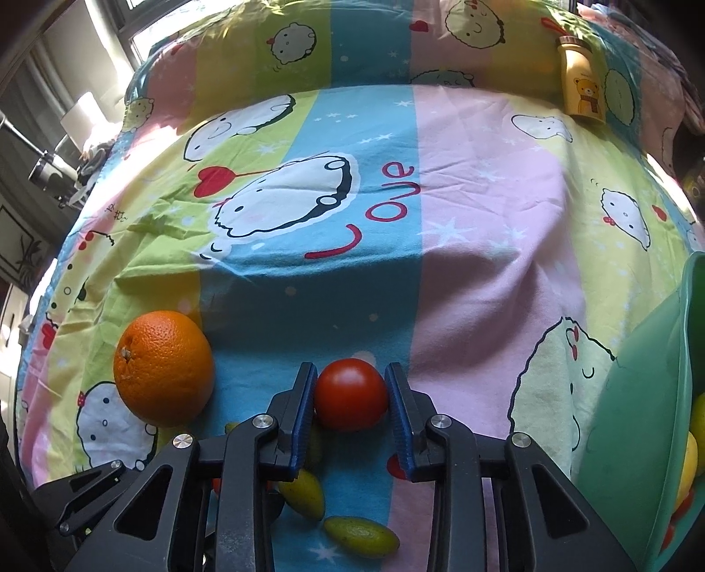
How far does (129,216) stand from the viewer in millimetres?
239

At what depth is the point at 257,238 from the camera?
147 millimetres

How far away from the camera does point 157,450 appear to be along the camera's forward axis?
120 millimetres

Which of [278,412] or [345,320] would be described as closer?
[278,412]

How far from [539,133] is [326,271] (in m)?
0.27

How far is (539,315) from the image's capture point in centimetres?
10.0

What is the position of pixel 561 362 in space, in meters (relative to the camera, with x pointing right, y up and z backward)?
(0.087, -0.025, -0.085)

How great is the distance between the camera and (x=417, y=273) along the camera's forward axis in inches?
4.84

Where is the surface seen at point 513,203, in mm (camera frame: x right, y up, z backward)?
(101, 60, -138)

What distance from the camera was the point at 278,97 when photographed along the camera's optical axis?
29.4cm

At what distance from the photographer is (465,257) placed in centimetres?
11.7

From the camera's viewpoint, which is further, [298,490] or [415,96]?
[415,96]

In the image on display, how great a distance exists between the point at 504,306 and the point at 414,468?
0.08 meters

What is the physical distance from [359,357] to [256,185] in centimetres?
15.4

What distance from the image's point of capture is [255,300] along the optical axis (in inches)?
5.29

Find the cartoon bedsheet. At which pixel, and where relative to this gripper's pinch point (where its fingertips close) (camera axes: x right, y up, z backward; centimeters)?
(484, 198), offset (8.2, 10.0, -1.6)

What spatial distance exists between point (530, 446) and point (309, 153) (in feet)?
0.81

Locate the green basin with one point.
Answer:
[651, 396]

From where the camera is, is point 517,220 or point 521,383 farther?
point 517,220
